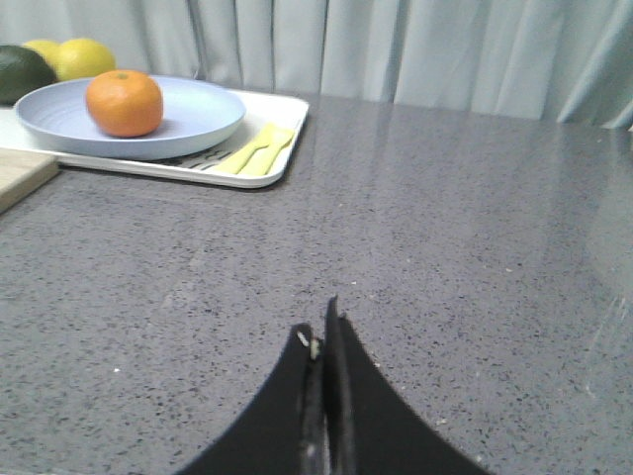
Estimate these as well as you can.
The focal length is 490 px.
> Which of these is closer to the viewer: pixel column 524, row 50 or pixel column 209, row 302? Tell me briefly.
Pixel column 209, row 302.
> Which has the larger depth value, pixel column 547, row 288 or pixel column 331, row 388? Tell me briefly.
Probably pixel column 547, row 288.
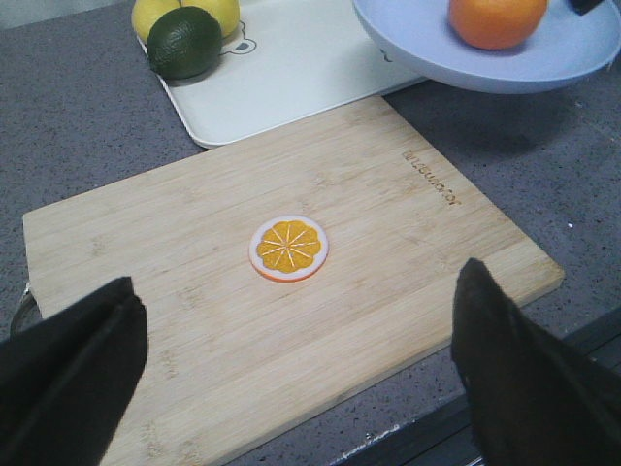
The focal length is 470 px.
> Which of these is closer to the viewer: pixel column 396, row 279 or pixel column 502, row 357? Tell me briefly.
Pixel column 502, row 357.
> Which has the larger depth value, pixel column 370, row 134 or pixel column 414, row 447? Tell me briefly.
Probably pixel column 370, row 134.
